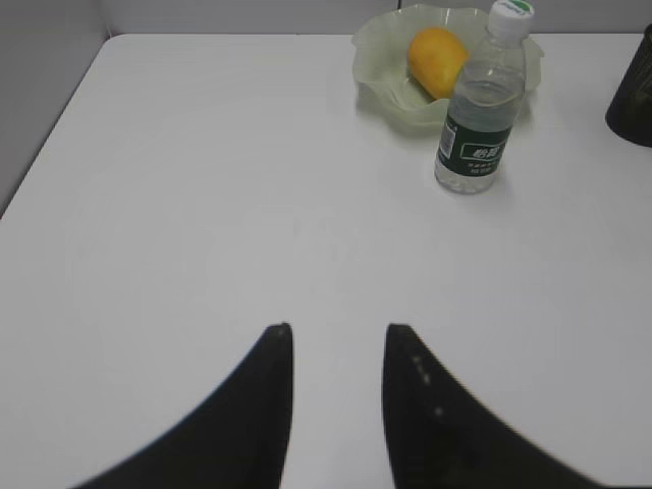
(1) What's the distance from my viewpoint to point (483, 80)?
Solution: Approx. 39.9 centimetres.
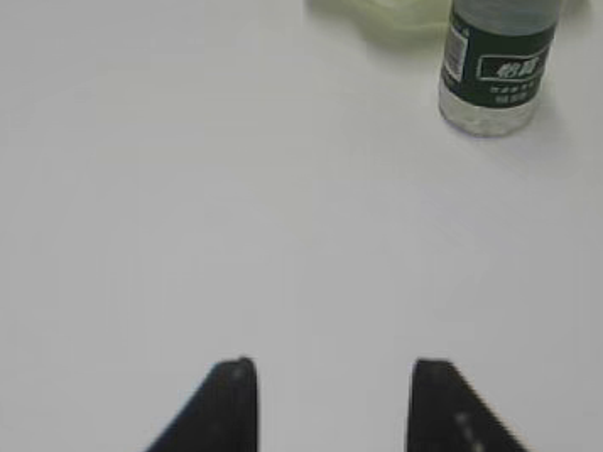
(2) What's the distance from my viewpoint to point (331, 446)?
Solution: Approx. 37.0 centimetres.
